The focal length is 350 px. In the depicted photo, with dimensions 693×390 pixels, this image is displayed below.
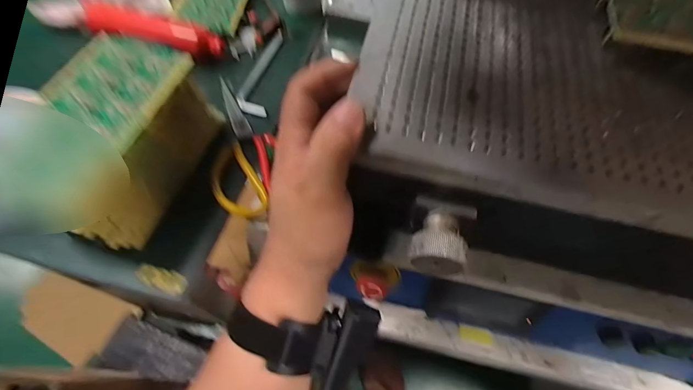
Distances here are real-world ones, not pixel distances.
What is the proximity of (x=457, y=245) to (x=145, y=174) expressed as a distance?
0.274 metres

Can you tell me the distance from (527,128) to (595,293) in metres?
0.245

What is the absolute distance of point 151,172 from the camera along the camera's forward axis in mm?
325

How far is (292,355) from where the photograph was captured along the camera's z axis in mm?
228

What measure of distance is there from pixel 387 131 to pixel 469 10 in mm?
141

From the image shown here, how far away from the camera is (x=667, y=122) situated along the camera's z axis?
0.223 metres

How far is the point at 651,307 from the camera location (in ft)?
1.177

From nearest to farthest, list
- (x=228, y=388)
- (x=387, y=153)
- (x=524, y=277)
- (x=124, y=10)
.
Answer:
(x=387, y=153)
(x=228, y=388)
(x=524, y=277)
(x=124, y=10)

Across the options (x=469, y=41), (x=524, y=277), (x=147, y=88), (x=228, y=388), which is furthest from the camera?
(x=524, y=277)

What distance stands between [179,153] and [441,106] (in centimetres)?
27.0

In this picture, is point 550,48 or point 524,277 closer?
point 550,48

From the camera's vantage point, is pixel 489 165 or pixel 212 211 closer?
pixel 489 165

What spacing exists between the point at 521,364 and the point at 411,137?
0.398m

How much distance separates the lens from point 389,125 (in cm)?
21.3

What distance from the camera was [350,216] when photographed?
22.0 centimetres

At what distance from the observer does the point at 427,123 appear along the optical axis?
0.216 meters

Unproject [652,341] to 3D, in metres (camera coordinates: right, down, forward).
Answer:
(0.366, 0.176, 0.420)

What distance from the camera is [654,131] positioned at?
0.220 metres

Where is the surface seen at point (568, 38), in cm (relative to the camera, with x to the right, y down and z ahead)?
(16.5, -11.6, 26.1)

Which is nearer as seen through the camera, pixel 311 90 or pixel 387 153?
pixel 387 153

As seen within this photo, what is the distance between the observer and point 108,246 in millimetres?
304

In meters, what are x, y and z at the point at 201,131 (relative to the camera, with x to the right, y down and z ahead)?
(-0.163, -0.072, 0.395)

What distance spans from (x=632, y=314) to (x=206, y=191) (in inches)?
18.20
